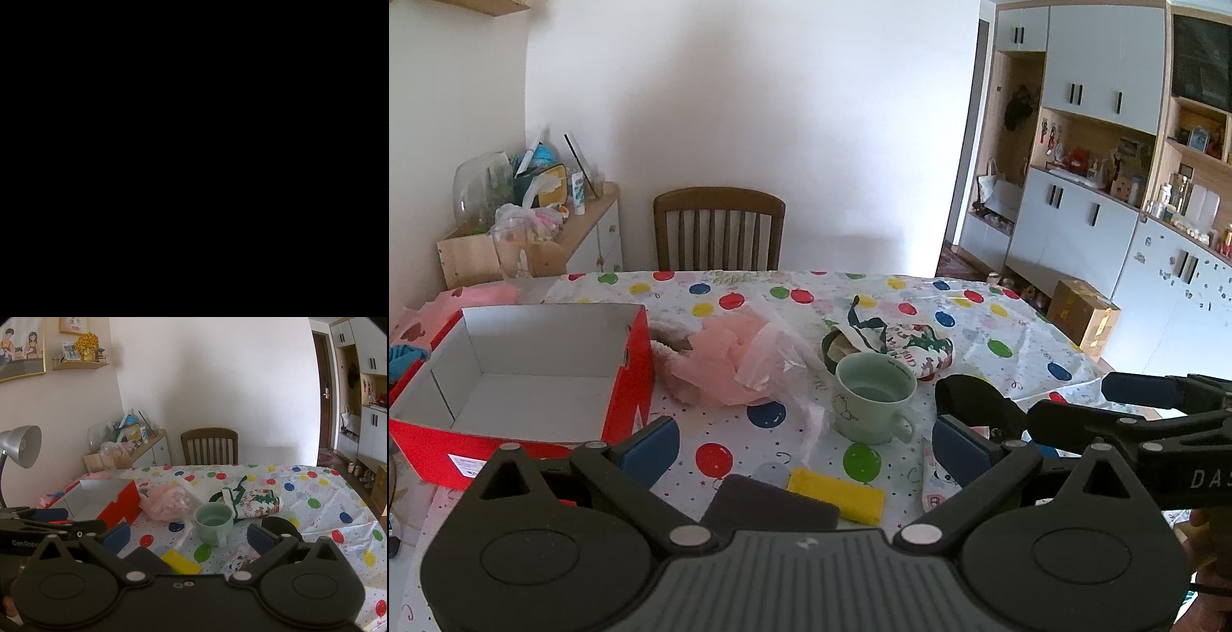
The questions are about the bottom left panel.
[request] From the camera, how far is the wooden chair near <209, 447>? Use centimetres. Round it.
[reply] ~136 centimetres
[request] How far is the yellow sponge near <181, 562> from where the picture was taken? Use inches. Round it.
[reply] ~14 inches
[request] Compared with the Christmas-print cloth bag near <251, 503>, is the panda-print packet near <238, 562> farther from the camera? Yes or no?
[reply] no
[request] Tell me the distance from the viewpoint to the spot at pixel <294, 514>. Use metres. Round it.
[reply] ~0.43 metres
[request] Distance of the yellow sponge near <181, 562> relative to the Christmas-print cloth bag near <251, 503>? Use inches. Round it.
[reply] ~9 inches
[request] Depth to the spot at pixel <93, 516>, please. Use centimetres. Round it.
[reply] ~55 centimetres
